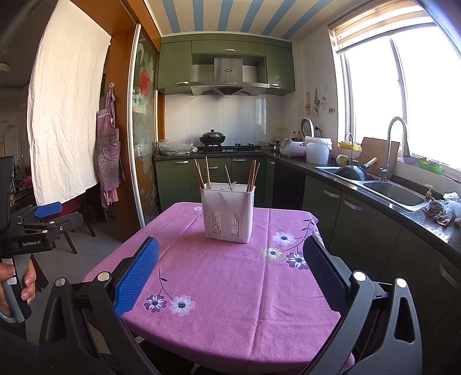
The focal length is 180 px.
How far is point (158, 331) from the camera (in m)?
0.220
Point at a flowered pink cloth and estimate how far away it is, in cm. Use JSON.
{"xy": [234, 307], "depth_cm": 28.7}
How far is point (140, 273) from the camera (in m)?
0.084
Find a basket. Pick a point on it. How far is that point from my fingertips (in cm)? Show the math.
Where the fingertips would meet: at (230, 239), depth ~ 12.9 cm
Basket: at (228, 211), depth ~ 47.7 cm
Forward = object depth - fingertip depth = 47.7 - 12.9 = 34.8 cm
Right of the fingertips ~ -0.4 cm
Down from the fingertips ~ 2.0 cm
Distance = sqrt(forward**2 + right**2 + down**2) = sqrt(34.8**2 + (-0.4)**2 + 2.0**2) = 34.9 cm
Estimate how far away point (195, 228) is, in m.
0.586
